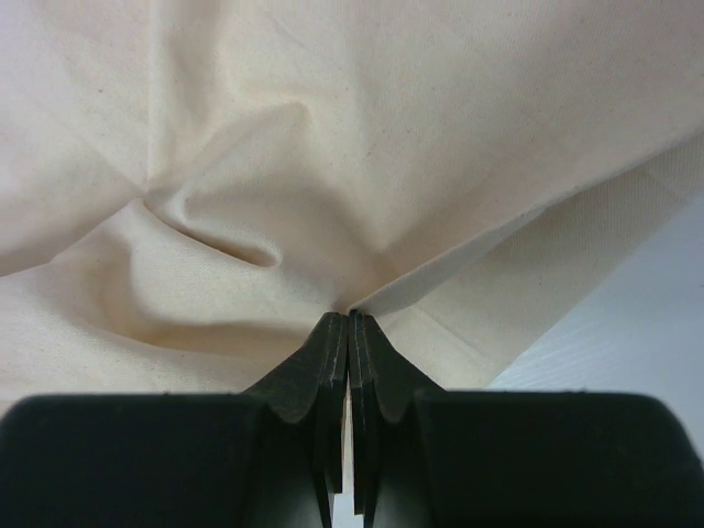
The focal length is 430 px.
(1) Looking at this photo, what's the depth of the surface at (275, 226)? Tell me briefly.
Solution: The depth is 15.6 centimetres.
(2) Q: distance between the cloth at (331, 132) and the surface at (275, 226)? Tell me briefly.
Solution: Somewhere around 3.9 centimetres.
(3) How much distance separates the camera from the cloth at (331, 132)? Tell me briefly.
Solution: Roughly 14.1 centimetres.
